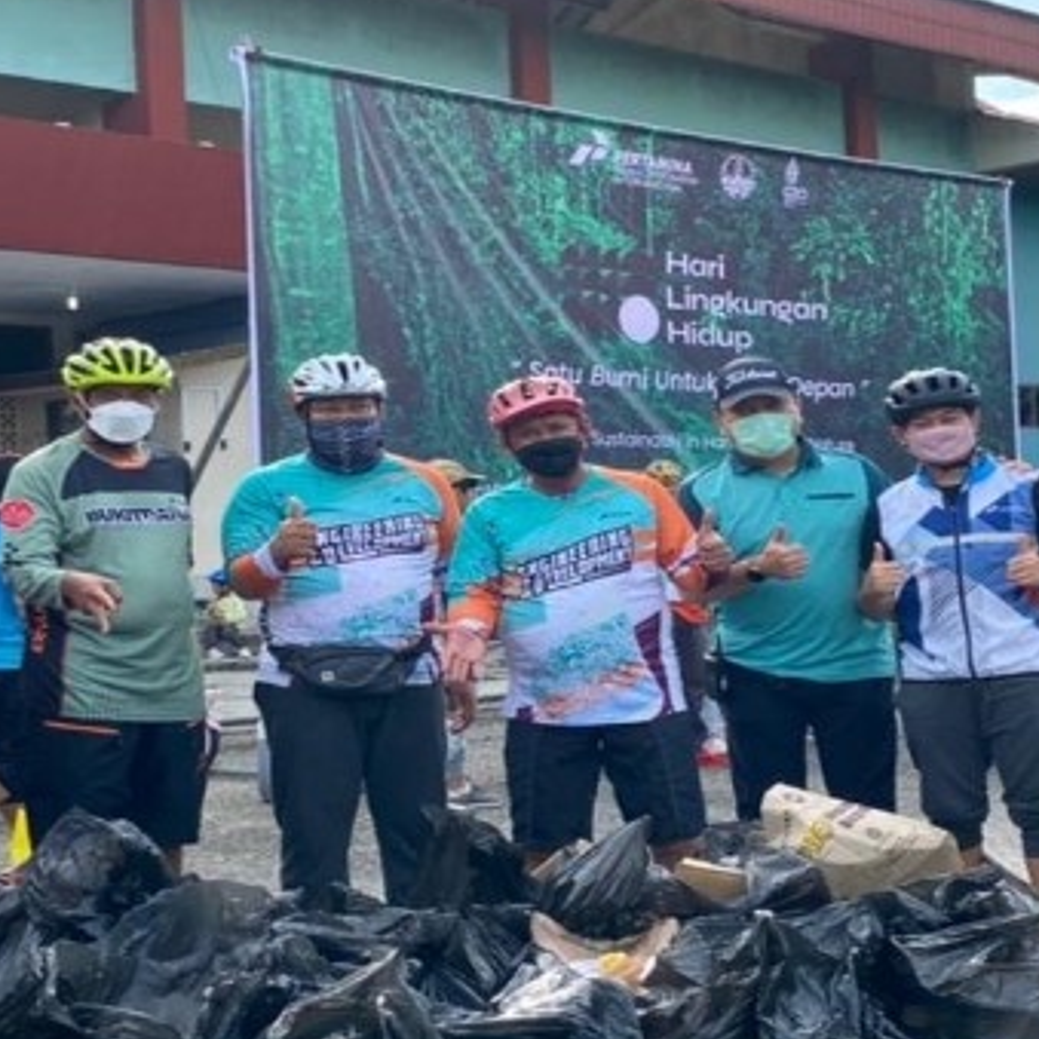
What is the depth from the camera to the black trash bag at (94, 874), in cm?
471.1
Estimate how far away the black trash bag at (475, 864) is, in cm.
509.4
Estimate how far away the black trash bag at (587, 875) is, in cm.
479.3
